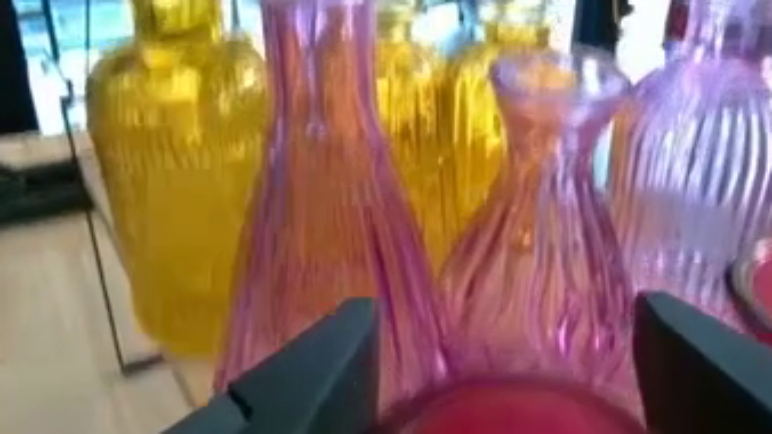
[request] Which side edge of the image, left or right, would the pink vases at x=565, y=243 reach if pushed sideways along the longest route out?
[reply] left
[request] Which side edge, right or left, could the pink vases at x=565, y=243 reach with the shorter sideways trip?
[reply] right
